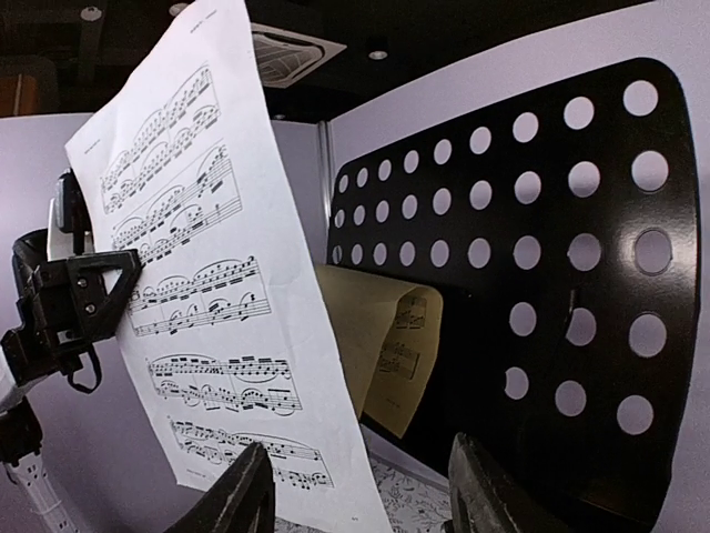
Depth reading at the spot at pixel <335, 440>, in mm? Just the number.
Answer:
157
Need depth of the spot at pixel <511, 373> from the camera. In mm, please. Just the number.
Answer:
228
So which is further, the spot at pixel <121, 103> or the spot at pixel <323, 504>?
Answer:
spot at pixel <121, 103>
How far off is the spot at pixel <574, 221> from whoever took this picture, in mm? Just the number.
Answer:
198
